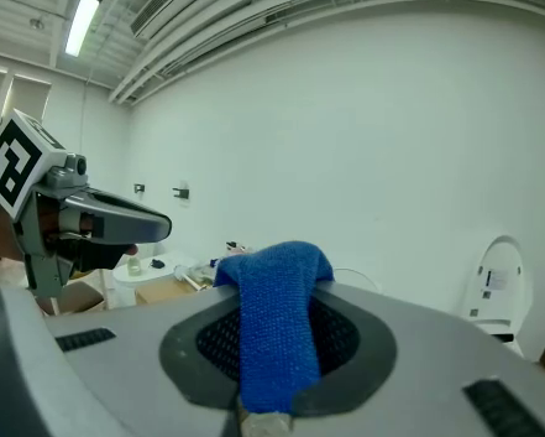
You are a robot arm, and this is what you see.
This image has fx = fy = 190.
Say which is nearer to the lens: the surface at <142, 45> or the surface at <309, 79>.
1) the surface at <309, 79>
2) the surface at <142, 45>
1)
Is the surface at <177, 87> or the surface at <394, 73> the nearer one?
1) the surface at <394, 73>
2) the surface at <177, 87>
1)
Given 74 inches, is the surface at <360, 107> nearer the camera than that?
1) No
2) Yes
2)
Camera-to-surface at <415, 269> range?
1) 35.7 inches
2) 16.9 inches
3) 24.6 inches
1)
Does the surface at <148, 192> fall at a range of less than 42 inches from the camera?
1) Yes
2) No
2)
